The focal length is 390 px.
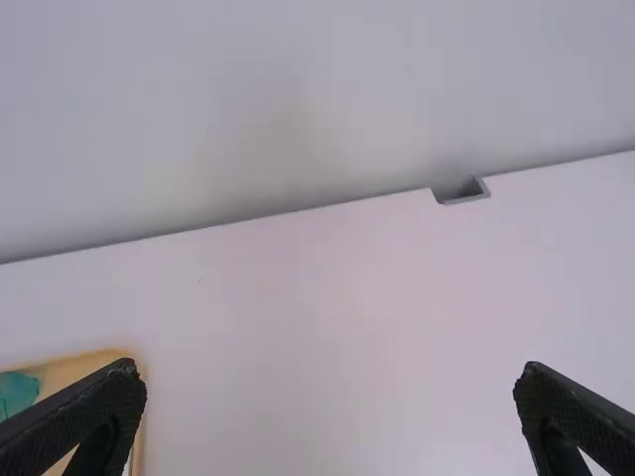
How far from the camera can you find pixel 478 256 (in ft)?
1.347

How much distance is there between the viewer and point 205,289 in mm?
396

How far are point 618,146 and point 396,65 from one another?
1.219ft

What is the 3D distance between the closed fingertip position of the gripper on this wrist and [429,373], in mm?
276

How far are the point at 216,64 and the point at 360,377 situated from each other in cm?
29.6

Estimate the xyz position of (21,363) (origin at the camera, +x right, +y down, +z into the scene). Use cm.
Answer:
(-27.8, 11.1, 35.0)

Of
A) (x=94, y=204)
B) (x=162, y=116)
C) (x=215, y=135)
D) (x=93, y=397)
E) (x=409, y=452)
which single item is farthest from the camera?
(x=94, y=204)

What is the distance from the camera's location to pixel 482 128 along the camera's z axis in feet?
1.457

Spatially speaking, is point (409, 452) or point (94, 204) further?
point (94, 204)

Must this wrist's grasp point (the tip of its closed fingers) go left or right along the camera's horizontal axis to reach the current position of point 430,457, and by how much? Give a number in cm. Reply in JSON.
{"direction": "right", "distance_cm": 8.2}

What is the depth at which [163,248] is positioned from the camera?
0.427 metres

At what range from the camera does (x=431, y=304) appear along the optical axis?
0.380m

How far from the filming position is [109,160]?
0.376 meters

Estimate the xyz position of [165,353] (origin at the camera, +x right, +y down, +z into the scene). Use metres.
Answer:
(-0.150, 0.104, 0.358)

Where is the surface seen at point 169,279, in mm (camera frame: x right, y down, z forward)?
(-164, 39, 404)

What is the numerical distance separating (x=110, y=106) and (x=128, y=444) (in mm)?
327

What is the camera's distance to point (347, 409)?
327 mm

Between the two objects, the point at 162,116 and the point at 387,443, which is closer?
the point at 387,443

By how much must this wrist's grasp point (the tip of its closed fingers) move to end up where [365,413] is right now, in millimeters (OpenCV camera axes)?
(33, 110, 230)

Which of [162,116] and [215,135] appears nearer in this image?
[162,116]

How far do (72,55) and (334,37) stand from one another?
20.7 centimetres

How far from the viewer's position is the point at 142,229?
0.457m

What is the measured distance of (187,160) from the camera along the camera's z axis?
396mm

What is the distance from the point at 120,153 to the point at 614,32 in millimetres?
499

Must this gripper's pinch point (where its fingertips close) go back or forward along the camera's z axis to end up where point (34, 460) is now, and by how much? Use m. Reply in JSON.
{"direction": "back", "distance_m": 0.033}

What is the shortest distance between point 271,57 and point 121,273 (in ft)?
0.883

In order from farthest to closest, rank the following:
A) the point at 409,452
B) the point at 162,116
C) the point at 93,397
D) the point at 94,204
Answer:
1. the point at 94,204
2. the point at 162,116
3. the point at 409,452
4. the point at 93,397
